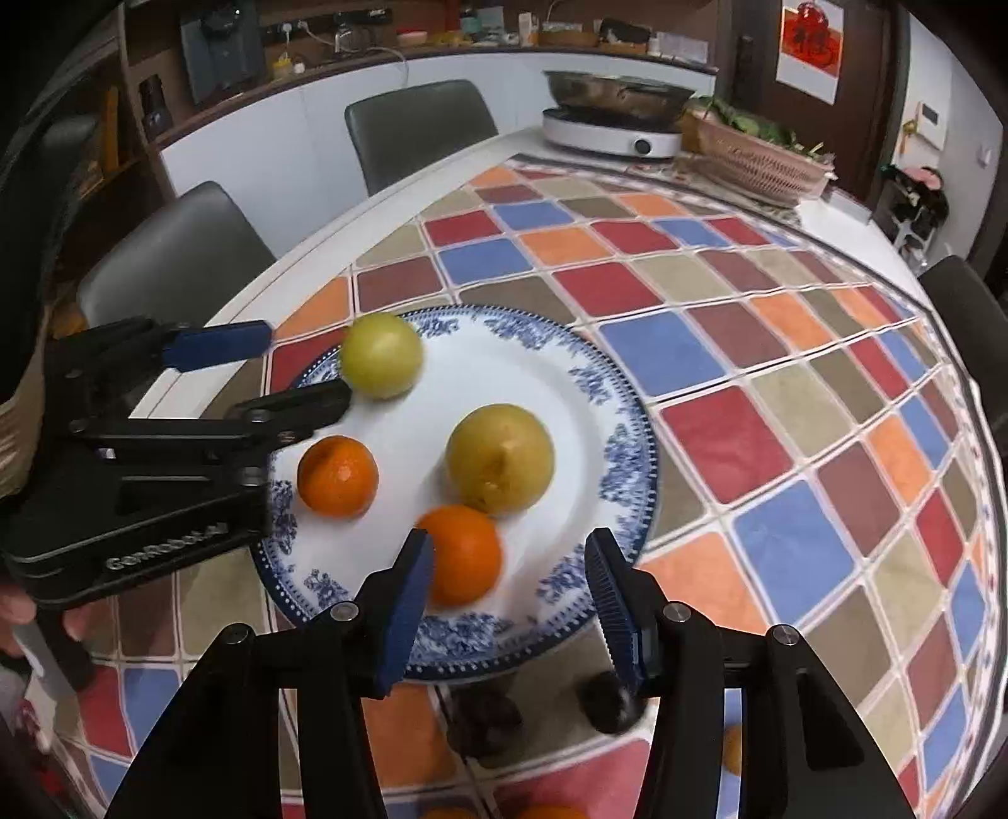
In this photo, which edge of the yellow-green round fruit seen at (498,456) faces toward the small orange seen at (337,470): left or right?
Left

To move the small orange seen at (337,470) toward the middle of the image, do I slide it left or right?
Right

